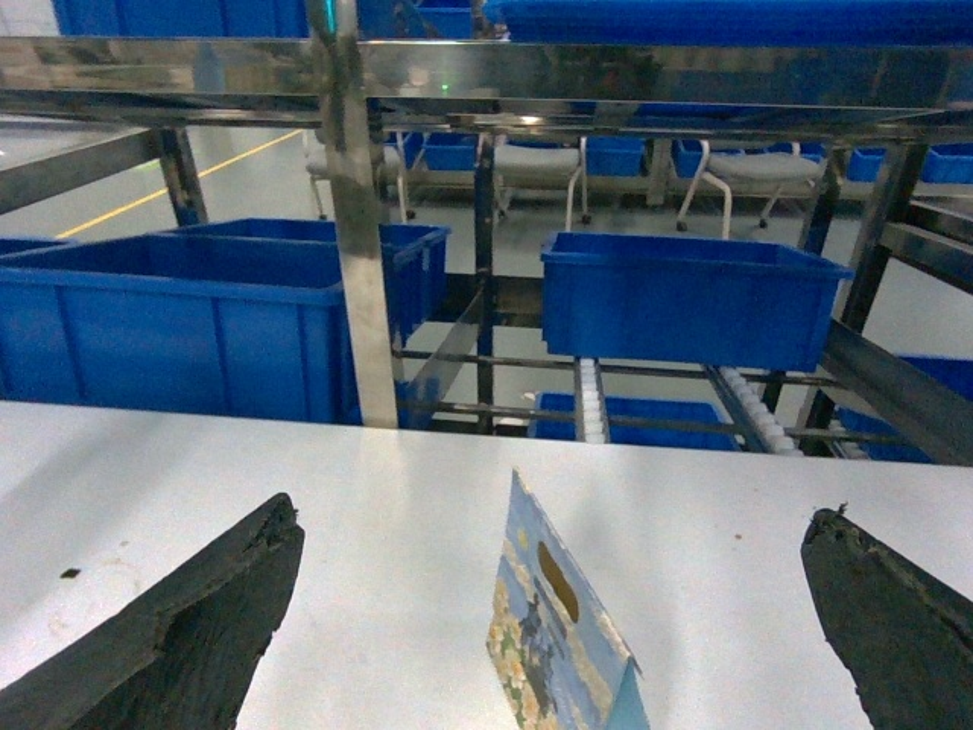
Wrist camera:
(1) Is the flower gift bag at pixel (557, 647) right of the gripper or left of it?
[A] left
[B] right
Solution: [B]
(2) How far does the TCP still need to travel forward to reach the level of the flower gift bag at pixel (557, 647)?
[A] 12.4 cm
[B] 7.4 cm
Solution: [A]
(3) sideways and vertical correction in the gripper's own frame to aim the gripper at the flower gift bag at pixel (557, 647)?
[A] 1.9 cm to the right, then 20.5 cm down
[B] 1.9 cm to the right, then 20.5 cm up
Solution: [A]
